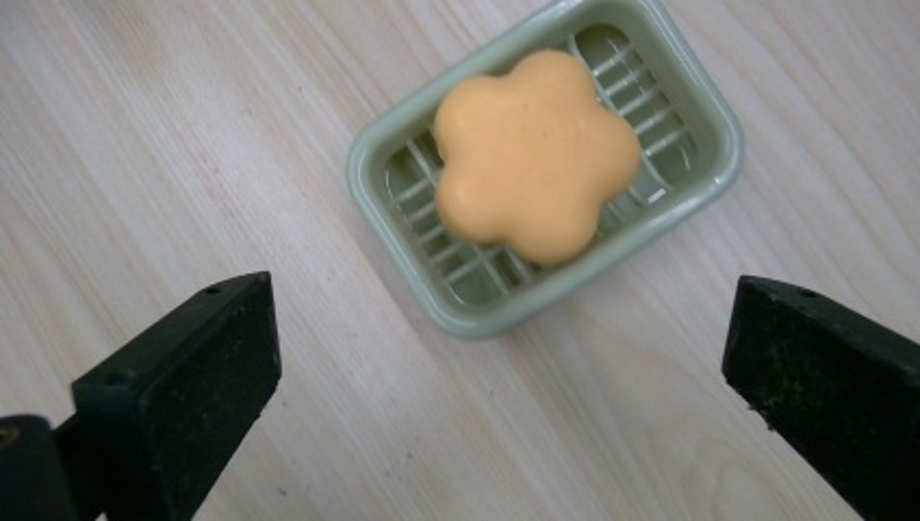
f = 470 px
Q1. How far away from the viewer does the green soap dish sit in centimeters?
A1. I'd say 15.4 cm.

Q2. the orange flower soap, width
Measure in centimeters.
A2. Around 5.8 cm, I'd say.

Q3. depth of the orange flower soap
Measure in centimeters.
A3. Roughly 13.6 cm.

